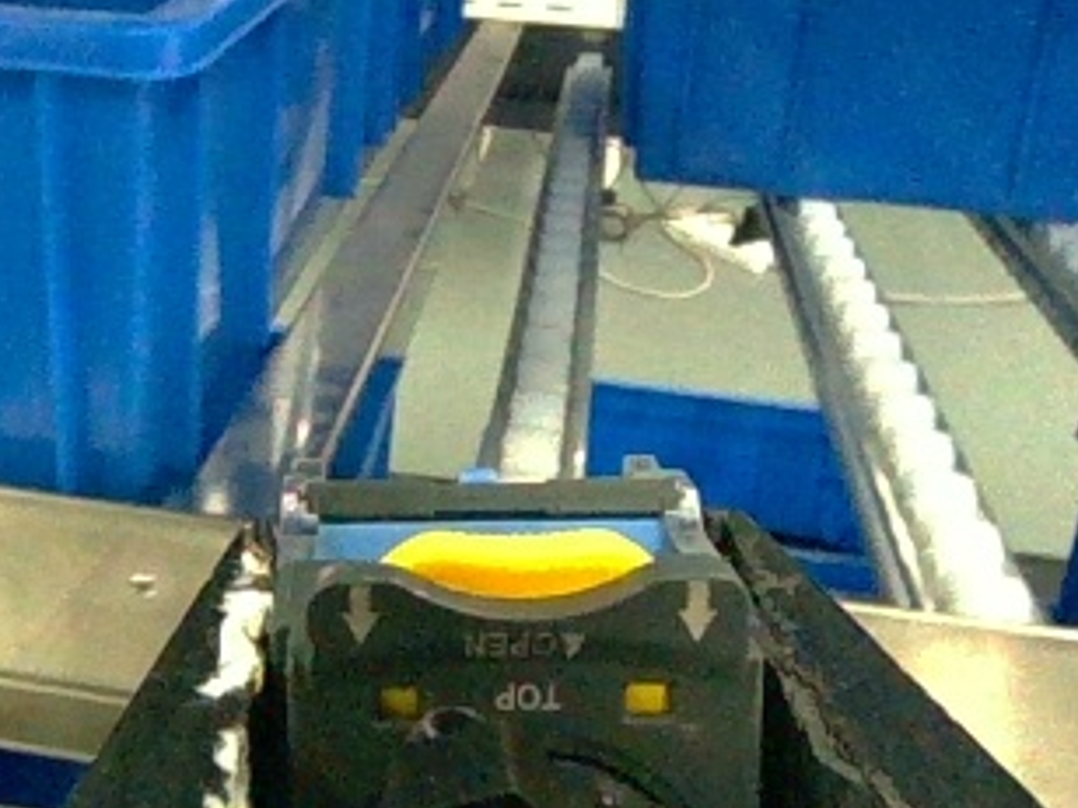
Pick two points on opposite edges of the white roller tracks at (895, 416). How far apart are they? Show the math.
True size ≈ 5.7 cm
Edge pixels: (837, 445), (934, 397)
Size in pixels = √((934 − 837)² + (445 − 397)²) = 108 px
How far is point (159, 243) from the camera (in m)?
0.419
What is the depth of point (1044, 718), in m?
0.434
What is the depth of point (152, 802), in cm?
6.9
